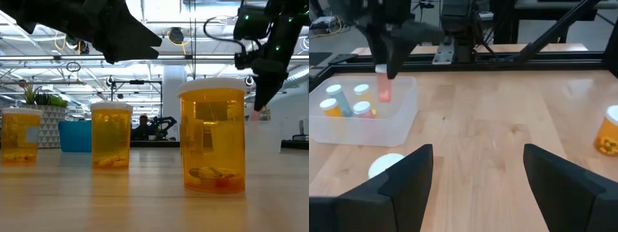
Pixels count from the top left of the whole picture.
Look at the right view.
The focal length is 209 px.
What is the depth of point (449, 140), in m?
0.351
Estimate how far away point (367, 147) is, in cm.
34.8
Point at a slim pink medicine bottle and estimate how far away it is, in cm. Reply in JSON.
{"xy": [385, 87], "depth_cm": 34.4}
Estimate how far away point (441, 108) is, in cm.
42.0
